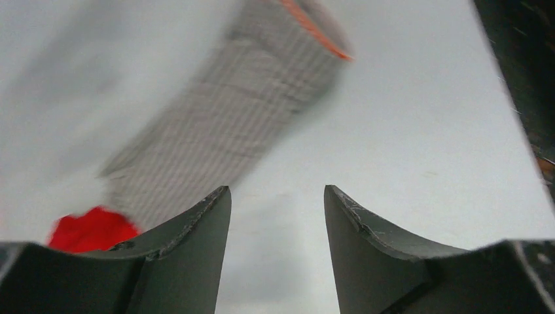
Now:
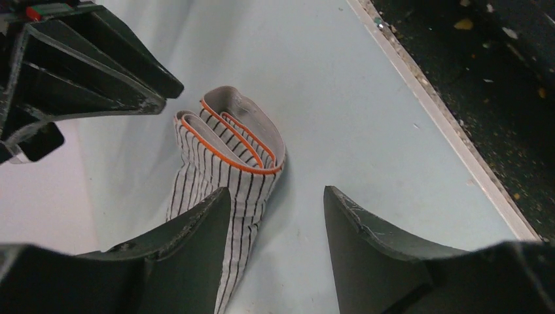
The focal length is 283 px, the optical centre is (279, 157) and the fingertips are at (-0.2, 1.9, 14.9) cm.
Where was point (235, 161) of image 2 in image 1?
[323, 36]
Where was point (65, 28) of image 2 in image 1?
out of view
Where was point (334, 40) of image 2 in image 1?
out of view
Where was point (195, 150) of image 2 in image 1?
[273, 20]
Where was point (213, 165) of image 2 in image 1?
[295, 39]
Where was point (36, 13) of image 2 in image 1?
out of view
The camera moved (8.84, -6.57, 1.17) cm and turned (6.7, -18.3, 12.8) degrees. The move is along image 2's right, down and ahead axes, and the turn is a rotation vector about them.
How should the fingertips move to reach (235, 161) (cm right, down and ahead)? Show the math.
In image 1: (323, 36)
Lens distortion: small
With the camera's turn undone = (323, 36) rotated by (-6.7, 18.3, -12.8) degrees = (392, 47)
Disparity in x = 392 - 235 = 157 px
Pixels from centre = 392 - 279 = 113 px
Depth = (focal length * move right - pixels from centre * move ahead) / disparity = (283 * 8.84 - 113 * 1.17) / 157 = (2501.72 - 132.21) / 157 = 2369.51 / 157 = 15.1 cm
Right of the camera = (x - centre x) * depth / focal length = (235 - 279) * 15.1 / 283 = -2.3 cm
Down from the camera = (y - centre y) * depth / focal length = (161 - 157) * 15.1 / 283 = 0.2 cm
From the fingertips = (right, down, depth) - fingertips = (-2.3, 0.2, 15.1) - (-0.2, 1.9, 14.9) = (-2.1, -1.7, 0.2) cm
Between the fingers? maybe
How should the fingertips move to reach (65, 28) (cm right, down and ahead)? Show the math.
In image 1: out of view, so can't triangulate
Depth by eye: about 16.6 cm
Right of the camera: about -12.8 cm
Down from the camera: about -7.7 cm
From the fingertips = (right, down, depth) - fingertips = (-12.8, -7.7, 16.6) - (-0.2, 1.9, 14.9) = (-12.6, -9.6, 1.7) cm
Between the fingers? no
